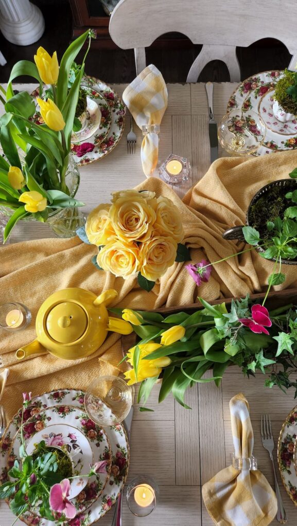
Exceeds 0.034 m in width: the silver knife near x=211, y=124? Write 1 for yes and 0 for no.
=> 0
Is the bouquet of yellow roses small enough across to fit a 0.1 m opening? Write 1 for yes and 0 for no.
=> 0
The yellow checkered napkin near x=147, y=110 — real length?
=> 0.25 m
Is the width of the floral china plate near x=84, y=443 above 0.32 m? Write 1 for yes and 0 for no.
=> 0
